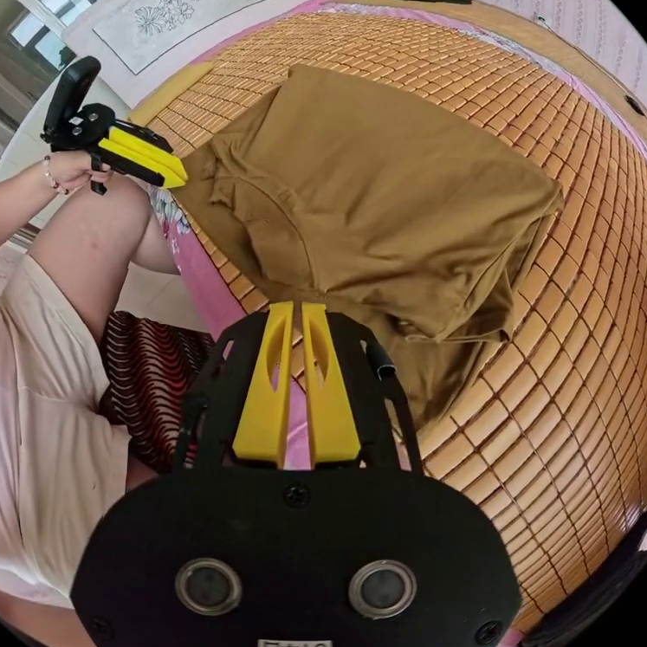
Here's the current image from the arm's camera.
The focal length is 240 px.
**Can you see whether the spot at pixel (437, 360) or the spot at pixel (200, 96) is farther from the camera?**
the spot at pixel (200, 96)

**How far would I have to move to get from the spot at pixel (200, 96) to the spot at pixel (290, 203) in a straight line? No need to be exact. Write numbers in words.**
twenty inches

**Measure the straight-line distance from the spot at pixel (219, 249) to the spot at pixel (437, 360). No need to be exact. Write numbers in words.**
ten inches

